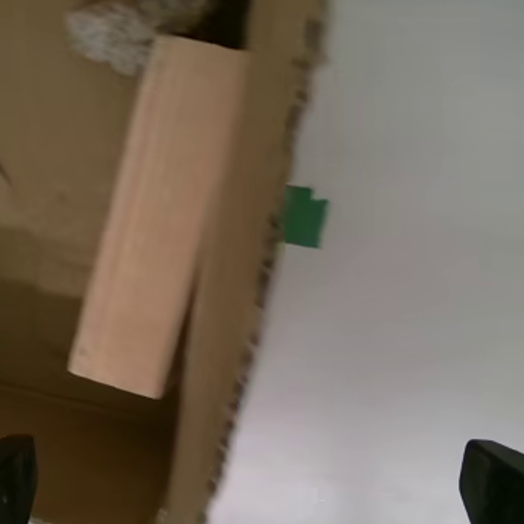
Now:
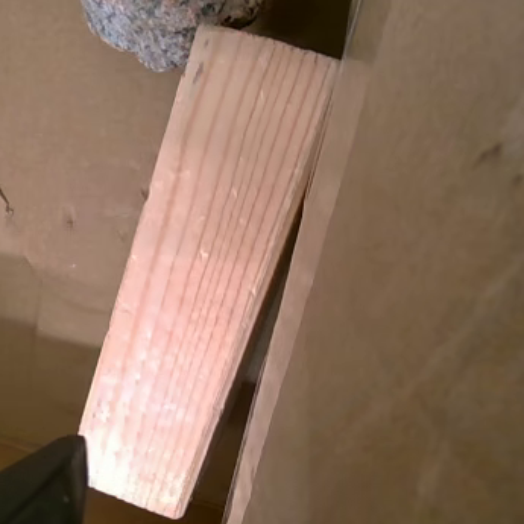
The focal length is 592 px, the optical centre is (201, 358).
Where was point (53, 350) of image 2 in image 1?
[50, 304]
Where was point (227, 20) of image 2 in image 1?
[176, 31]
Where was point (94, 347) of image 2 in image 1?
[84, 298]
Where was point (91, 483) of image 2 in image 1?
[89, 375]
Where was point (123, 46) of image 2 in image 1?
[101, 57]
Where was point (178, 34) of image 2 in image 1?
[142, 44]
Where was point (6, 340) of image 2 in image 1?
[11, 299]
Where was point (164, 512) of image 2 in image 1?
[145, 393]
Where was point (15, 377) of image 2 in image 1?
[19, 330]
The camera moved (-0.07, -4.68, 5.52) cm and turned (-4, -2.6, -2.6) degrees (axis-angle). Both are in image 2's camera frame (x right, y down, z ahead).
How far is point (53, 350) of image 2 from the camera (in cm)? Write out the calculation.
Match in image 1: (50, 304)
Lens distortion: small
Corrected for the turn = (50, 304) rotated by (4, 2.6, 2.6) degrees = (81, 257)
Parallax in y = 257 - 350 = -93 px
Pixels from centre = 257 - 358 = -101 px
Depth = (focal length * move down - pixels from centre * move ahead) / parallax = (592 * (-4.68) - (-101) * 5.52) / (-93) = (-2770.56 - (-557.52)) / (-93) = -2213.04 / (-93) = 23.8 cm
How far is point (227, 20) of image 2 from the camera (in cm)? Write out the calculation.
Match in image 1: (176, 31)
Lens distortion: small
Corrected for the turn = (176, 31) rotated by (4, 2.6, 2.6) degrees = (219, -25)
Parallax in y = -25 - 20 = -45 px
Pixels from centre = -25 - 358 = -383 px
Depth = (focal length * move down - pixels from centre * move ahead) / parallax = (592 * (-4.68) - (-383) * 5.52) / (-45) = (-2770.56 - (-2114.16)) / (-45) = -656.4 / (-45) = 14.6 cm
